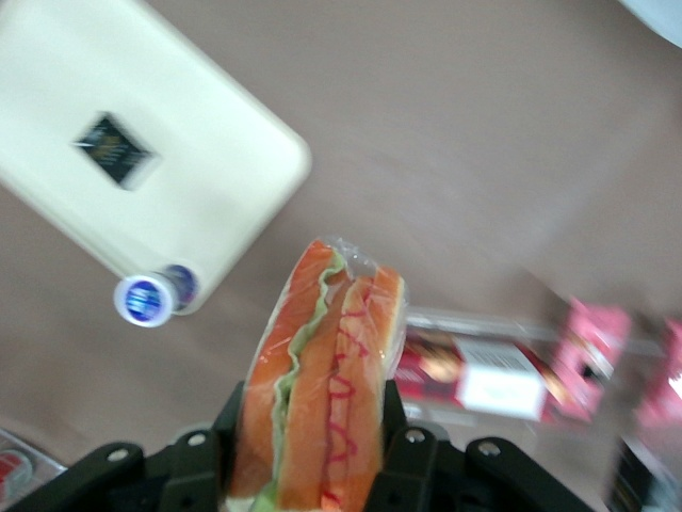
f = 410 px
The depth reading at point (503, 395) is 39 cm.
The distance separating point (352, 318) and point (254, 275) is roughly 36 cm.
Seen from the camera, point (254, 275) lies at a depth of 50 cm.
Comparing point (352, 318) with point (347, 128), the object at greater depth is point (347, 128).
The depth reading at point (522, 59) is 46 cm.
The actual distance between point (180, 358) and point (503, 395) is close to 38 cm.
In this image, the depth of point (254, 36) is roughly 46 cm.
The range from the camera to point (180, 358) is 52 cm.
